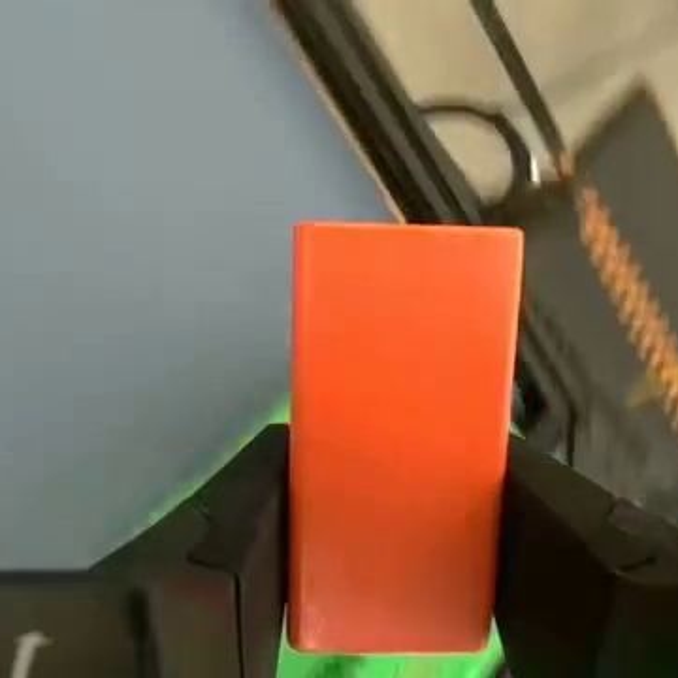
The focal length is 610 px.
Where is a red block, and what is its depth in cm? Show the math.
Pixel: (405, 426)
Opposite edges: (291, 437), (507, 444)
Size in the image = √((507 − 291)² + (444 − 437)²) = 216 px
Real size ≈ 3.0 cm
Depth = focal length × real size ÷ size in the image = 610 × 3.0 ÷ 216 = 8.5 cm
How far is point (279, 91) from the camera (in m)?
0.232
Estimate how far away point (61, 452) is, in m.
0.193
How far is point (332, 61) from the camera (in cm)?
23.9
